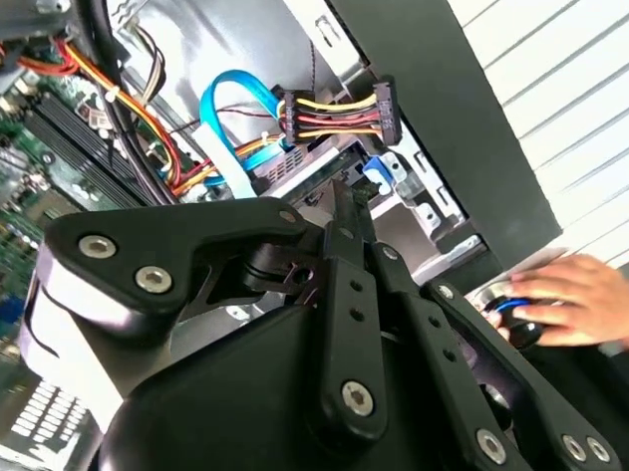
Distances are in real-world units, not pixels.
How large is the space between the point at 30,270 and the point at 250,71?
10.84 inches

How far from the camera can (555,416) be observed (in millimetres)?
86

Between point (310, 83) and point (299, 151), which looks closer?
point (299, 151)

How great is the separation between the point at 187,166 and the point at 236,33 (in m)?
0.113

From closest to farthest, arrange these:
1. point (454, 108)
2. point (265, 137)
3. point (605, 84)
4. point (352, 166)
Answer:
point (454, 108)
point (352, 166)
point (265, 137)
point (605, 84)

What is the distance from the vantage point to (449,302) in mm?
115

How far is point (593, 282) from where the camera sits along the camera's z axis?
401 millimetres

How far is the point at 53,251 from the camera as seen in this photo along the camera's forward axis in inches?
2.61

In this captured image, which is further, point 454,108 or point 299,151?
point 299,151

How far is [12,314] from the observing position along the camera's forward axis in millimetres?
370

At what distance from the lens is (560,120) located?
354 millimetres

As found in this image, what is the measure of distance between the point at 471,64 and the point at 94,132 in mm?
275

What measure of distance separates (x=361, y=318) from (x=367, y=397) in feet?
0.069

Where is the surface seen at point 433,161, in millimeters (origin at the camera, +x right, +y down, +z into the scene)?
(54, -34, 180)

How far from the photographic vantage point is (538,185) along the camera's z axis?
0.613 feet

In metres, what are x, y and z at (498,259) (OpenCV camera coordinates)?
(0.097, 0.012, 0.206)

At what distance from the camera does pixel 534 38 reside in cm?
31.6

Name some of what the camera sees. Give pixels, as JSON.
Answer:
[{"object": "light-blue flat cable", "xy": [208, 109]}]
